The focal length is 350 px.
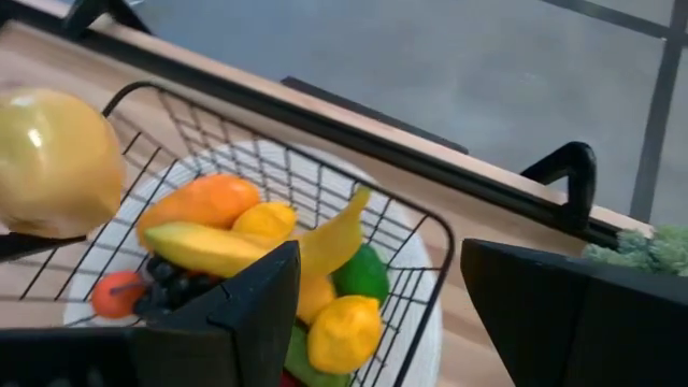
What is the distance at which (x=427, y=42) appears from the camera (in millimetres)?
1529

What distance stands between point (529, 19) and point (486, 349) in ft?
5.539

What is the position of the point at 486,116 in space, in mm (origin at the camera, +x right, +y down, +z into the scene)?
(556, -322, 1427)

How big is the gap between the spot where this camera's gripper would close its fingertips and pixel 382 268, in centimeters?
22.2

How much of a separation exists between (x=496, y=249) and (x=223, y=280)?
268 mm

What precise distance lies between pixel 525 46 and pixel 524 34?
0.211ft

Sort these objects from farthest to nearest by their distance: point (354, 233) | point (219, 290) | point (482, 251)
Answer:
point (354, 233) > point (482, 251) > point (219, 290)

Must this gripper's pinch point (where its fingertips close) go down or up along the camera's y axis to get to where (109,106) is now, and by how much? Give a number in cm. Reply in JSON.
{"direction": "up", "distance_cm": 8.9}

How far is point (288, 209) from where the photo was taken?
34.2 centimetres

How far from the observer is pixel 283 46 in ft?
4.979

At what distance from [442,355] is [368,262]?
4.85 inches

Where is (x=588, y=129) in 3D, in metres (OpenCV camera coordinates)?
(0.972, -0.268, 1.415)

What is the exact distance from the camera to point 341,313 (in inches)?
11.13

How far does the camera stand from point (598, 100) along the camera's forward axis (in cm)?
145.3

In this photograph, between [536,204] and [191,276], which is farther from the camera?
[536,204]

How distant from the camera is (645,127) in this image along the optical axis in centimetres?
142.2

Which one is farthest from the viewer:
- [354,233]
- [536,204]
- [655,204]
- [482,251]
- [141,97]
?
[655,204]

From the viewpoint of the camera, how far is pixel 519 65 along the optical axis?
1.496m

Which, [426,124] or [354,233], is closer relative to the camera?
[354,233]

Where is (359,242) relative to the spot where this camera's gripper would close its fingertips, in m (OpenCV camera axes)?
(-0.003, 0.020, 0.179)

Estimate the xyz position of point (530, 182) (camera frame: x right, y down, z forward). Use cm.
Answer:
(20.2, -1.5, 39.1)

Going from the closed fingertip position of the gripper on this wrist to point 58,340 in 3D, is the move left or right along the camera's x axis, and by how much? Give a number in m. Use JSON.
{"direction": "left", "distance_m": 0.039}

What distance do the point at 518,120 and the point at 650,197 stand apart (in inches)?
22.58

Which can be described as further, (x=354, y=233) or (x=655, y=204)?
(x=655, y=204)

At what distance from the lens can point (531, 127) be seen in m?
1.414

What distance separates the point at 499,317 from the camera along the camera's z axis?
8.6 cm
